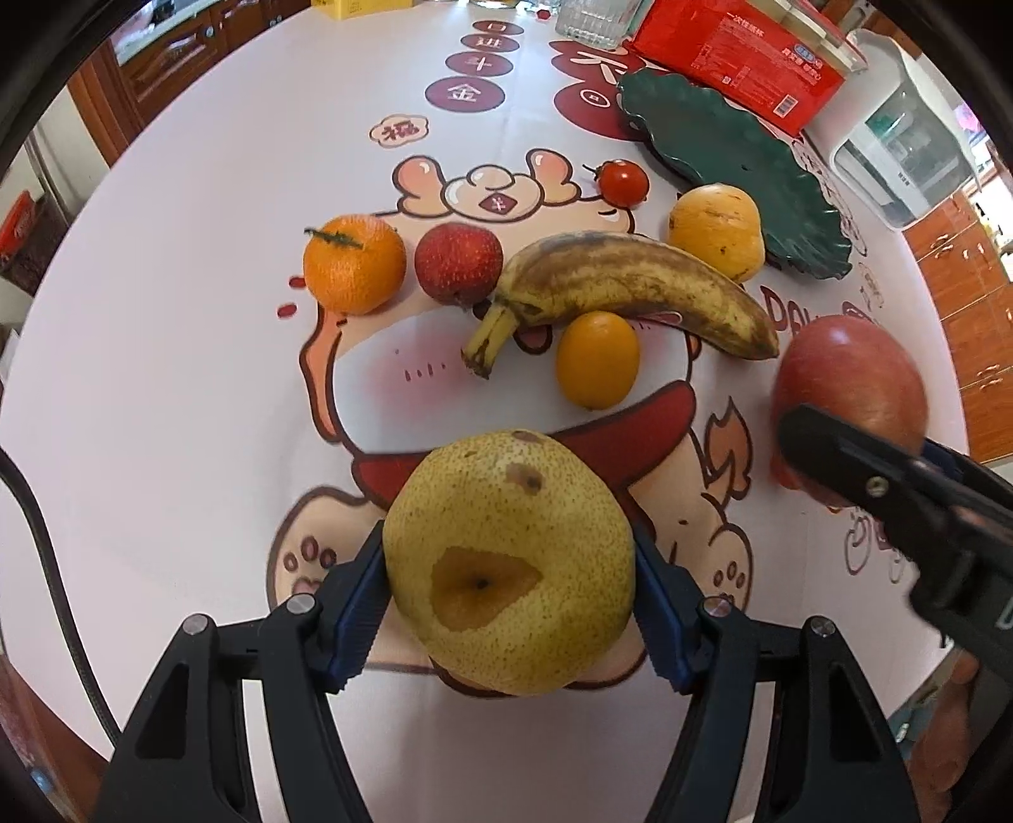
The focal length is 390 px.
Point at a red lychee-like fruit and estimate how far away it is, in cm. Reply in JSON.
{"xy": [458, 261], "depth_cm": 12.5}
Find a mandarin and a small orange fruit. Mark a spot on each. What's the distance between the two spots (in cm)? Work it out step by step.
Mandarin: pixel (354, 264), depth ~ 11.8 cm
Small orange fruit: pixel (597, 359), depth ~ 13.2 cm
Gap in the image plane ~ 8.9 cm
Depth gap = 13.2 - 11.8 = 1.4 cm
Distance = sqrt(gap in the image plane**2 + depth gap**2) = sqrt(8.9**2 + 1.4**2) = 9.0 cm
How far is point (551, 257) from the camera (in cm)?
13.2
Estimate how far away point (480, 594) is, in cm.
8.3
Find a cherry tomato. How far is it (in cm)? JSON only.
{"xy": [624, 182], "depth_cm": 16.8}
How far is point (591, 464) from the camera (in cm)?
14.9
